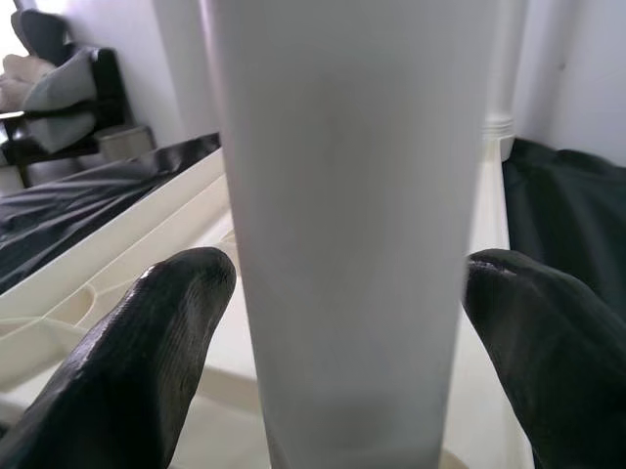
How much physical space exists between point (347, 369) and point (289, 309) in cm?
1.5

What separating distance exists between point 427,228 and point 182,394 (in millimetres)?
50

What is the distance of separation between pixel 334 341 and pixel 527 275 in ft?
0.131

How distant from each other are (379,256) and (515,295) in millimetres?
33

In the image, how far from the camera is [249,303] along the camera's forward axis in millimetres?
79

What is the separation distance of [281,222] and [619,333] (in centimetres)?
5.6

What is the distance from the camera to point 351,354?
7.0 cm

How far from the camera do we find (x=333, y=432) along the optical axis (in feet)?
0.253

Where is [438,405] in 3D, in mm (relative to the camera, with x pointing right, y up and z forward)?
(27, -37, 84)

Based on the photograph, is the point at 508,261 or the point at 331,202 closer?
the point at 331,202

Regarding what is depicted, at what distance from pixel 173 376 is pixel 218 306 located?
26 mm

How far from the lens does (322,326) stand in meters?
0.069

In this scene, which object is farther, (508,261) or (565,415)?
(508,261)

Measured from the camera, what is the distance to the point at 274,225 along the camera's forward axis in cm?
6.5

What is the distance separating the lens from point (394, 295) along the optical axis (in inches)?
2.59

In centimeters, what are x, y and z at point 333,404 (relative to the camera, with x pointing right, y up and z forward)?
(0.4, -3.3, 7.5)

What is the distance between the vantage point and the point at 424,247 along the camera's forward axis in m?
0.064

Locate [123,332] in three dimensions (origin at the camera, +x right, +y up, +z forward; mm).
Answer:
(-29, -16, 61)

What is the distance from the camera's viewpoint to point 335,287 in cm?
6.5

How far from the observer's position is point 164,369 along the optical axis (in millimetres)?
62

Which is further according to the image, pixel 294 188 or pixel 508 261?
pixel 508 261
